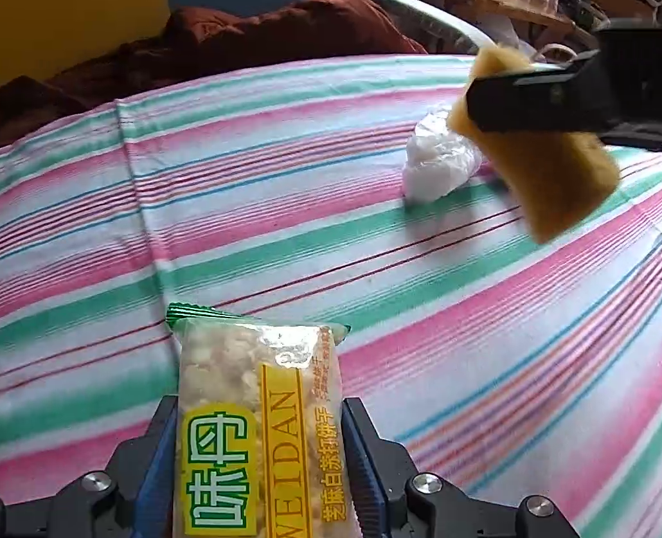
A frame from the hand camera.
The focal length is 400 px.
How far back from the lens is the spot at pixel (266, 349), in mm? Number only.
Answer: 110
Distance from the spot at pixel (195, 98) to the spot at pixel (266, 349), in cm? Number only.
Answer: 23.2
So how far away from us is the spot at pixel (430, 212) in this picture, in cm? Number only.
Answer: 20.9
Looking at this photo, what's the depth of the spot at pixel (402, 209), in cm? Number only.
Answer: 20.8
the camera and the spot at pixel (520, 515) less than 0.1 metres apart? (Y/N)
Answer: Y.
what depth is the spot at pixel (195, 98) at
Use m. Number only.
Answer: 0.265
